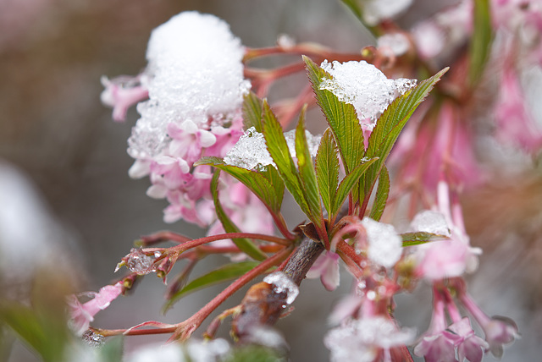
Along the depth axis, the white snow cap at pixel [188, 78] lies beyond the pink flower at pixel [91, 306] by 0.025 m.
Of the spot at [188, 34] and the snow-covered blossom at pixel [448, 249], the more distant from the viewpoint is the spot at [188, 34].
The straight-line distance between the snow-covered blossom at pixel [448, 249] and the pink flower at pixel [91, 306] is 0.076 m.
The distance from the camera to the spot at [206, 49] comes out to 0.175 m.
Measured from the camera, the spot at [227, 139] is 0.158 m away.
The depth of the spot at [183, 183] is 0.157 m.
